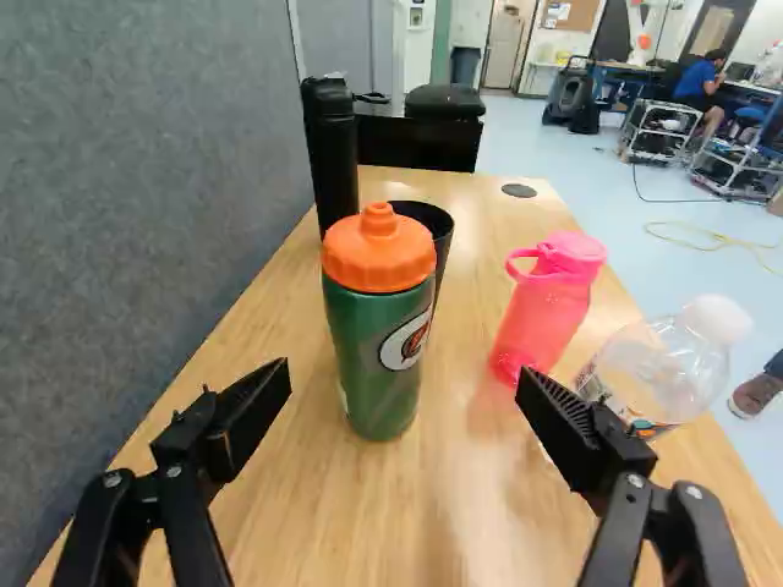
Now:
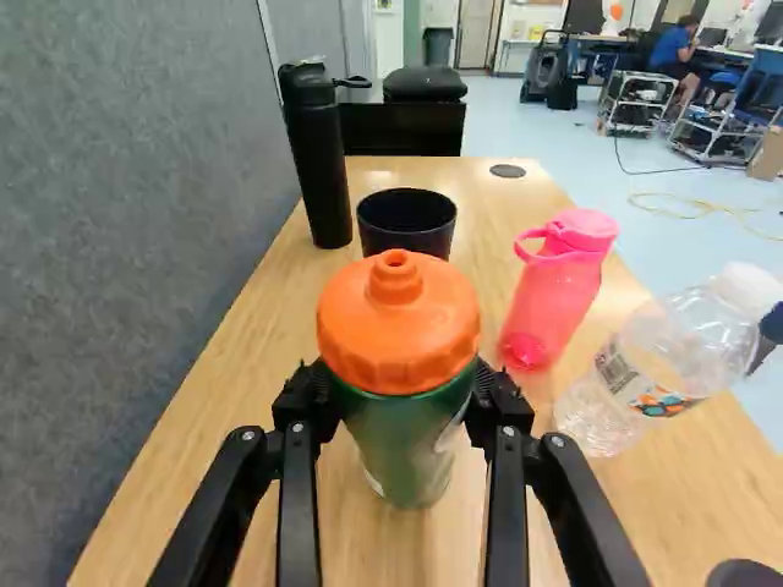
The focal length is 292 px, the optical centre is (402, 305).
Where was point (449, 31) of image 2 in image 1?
[477, 51]
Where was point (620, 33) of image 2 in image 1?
[647, 63]
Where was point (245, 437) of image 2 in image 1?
moved
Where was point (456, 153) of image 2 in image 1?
[470, 169]
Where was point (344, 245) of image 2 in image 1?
hidden
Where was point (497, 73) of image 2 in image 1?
[521, 95]
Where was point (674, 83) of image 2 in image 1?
[698, 115]
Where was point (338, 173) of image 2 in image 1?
[350, 179]
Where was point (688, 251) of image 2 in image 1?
[701, 283]
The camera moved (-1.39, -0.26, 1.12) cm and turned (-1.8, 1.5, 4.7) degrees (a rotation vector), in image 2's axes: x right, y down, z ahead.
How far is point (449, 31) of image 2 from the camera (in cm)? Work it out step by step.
In image 1: (477, 51)
Lens distortion: small
Corrected for the turn = (477, 51) rotated by (1.8, -1.5, -4.7) degrees = (449, 31)
Shift in x = 449 − 449 = 0 px, too small to triangulate
Depth ≈ 538.3 cm
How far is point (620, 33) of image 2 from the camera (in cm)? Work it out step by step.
In image 1: (647, 63)
Lens distortion: too large to triangulate
Depth ≈ 438.3 cm
